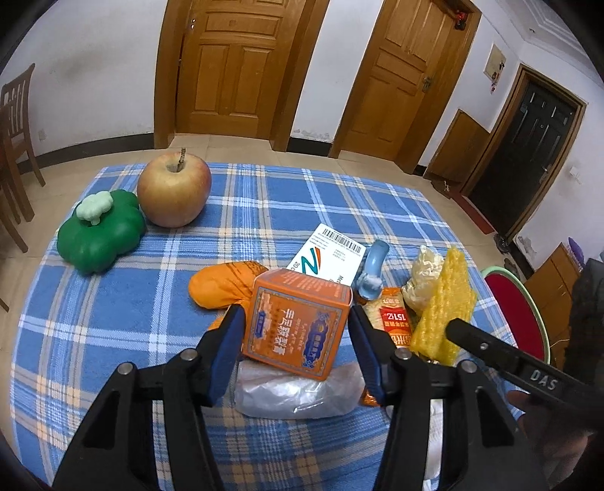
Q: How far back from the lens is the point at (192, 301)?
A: About 15.2 cm
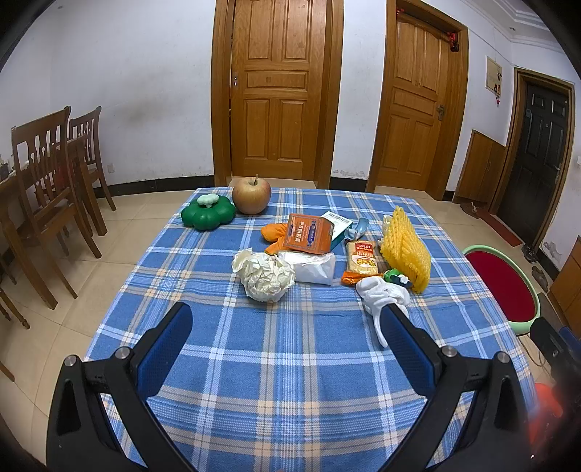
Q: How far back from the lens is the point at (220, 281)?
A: About 26.2 cm
